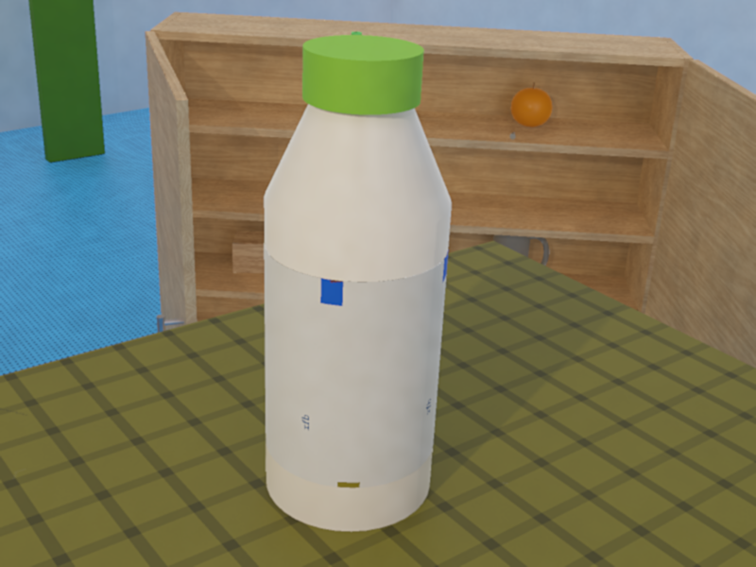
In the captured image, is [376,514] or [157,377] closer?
[376,514]

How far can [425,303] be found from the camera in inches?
10.17

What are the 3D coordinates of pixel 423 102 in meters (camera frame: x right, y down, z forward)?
(0.079, -0.314, 1.721)

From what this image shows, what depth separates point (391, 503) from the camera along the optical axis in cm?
27.9

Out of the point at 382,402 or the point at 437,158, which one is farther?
the point at 437,158

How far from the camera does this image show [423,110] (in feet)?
5.666

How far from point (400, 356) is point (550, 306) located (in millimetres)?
170

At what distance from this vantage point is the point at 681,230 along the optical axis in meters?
1.534

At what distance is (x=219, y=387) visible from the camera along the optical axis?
13.61 inches

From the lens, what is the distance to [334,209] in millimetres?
241

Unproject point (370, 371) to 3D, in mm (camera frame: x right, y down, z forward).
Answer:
(-2, 23, 258)

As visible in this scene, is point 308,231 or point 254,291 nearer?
point 308,231

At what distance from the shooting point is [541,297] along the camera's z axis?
423 millimetres

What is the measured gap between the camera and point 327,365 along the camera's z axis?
257 mm

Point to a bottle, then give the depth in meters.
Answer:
(354, 291), 0.247 meters

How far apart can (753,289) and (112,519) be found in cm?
116.2

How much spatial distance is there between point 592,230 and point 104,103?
2562 mm
